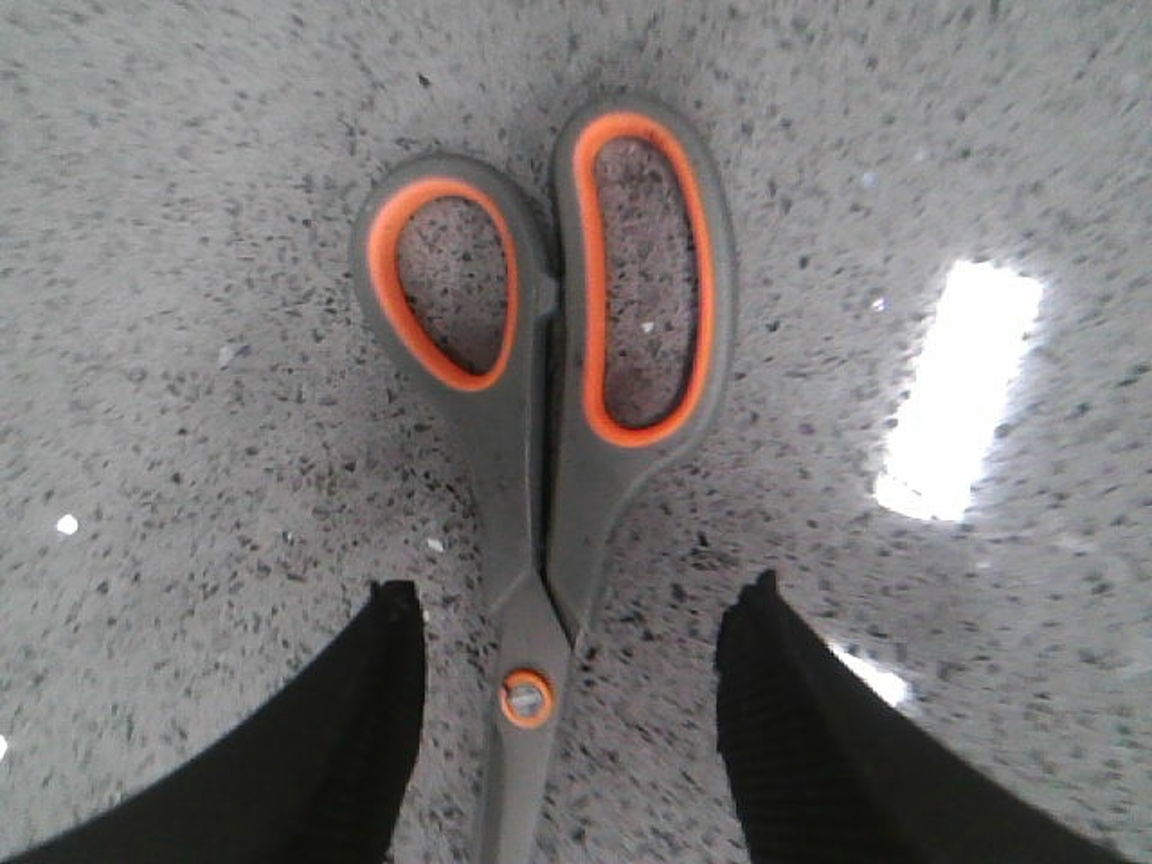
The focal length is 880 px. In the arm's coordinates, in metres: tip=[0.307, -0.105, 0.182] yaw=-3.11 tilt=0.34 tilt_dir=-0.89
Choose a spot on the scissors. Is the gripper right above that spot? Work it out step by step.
Scissors: at (553, 485)
Spot straight below the gripper: (635, 530)
Offset right in the image ≈ -0.016 m
Offset up in the image ≈ 0.010 m
Image right, in the arm's axes = (cos(yaw), sin(yaw)) = (cos(-3.11), sin(-3.11)) = (-1.000, -0.032)
Image up, in the arm's axes = (-sin(yaw), cos(yaw)) = (0.032, -1.000)
Move = offset right * image right + offset up * image up = -0.016 * (-1.000, -0.032) + 0.010 * (0.032, -1.000) = (0.016, -0.009) m
Goal = tip + move = (0.307, -0.105) + (0.016, -0.009) = (0.323, -0.114) m
Distance to move = sqrt(0.016^2 + (-0.009)^2) = 0.018 m
Lined up (within 0.02 m)? 0.018 < 0.02, so yes
